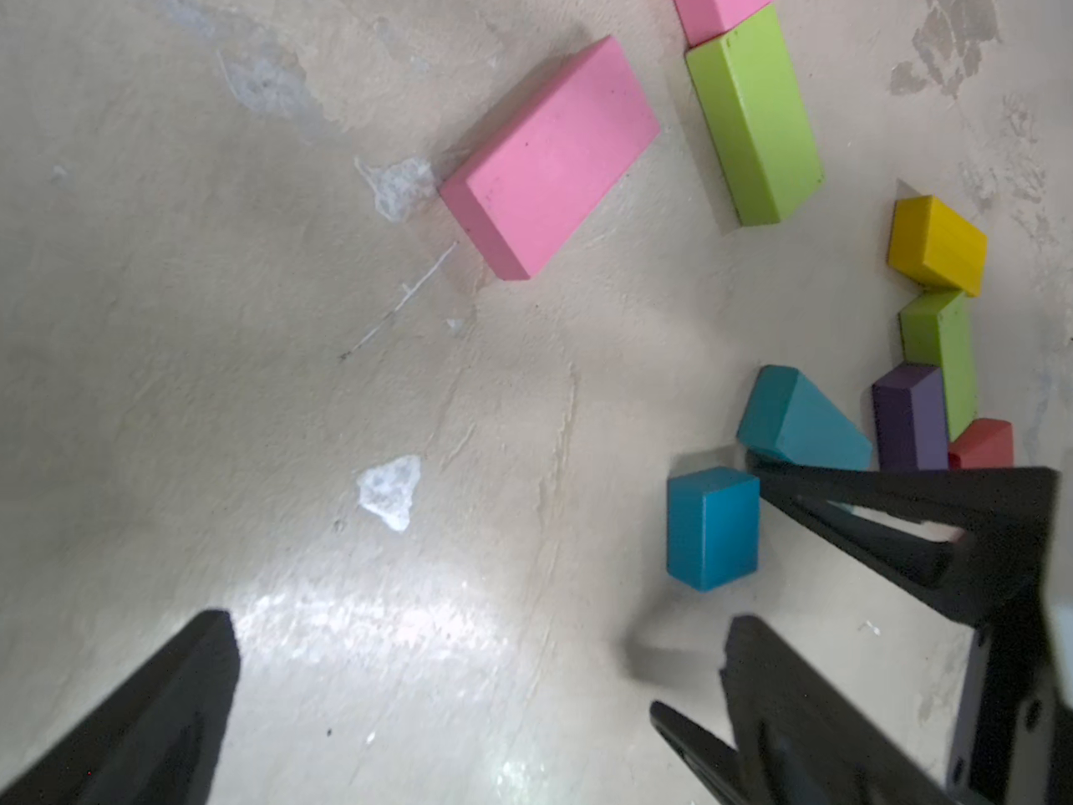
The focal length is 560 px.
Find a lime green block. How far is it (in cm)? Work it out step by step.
Pixel: (743, 73)
Edges: (729, 32), (788, 216)
Span in the image = √((788 - 729)² + (216 - 32)²) = 193 px
Actual span ≈ 5.7 cm
Depth = focal length · actual span / span in the image = 560 · 5.7 / 193 = 16.5 cm
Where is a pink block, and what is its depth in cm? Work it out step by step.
Pixel: (537, 178)
Edges: (474, 244), (637, 81)
Span in the image = √((637 - 474)² + (244 - 81)²) = 231 px
Actual span ≈ 6.1 cm
Depth = focal length · actual span / span in the image = 560 · 6.1 / 231 = 14.8 cm
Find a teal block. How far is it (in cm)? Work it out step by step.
Pixel: (793, 425)
Edges: (798, 463), (821, 393)
Span in the image = √((821 - 798)² + (463 - 393)²) = 74 px
Actual span ≈ 2.5 cm
Depth = focal length · actual span / span in the image = 560 · 2.5 / 74 = 18.9 cm
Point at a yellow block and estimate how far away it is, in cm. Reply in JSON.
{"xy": [938, 247], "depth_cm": 23.9}
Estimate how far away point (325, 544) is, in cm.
12.8
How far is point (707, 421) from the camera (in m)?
0.188
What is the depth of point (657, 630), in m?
0.180
